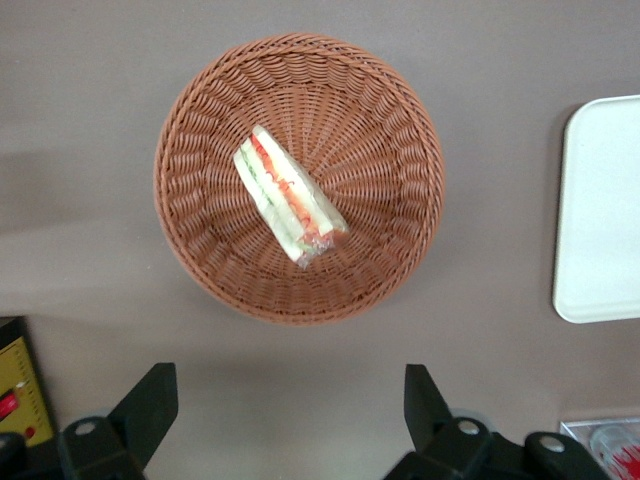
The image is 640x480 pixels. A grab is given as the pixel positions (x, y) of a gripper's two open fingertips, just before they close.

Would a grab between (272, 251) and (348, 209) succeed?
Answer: Yes

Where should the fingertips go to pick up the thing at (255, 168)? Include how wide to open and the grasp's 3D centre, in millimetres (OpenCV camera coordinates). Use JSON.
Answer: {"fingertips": [[261, 241], [327, 175]], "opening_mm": 86, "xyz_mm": [-26, -33, 354]}

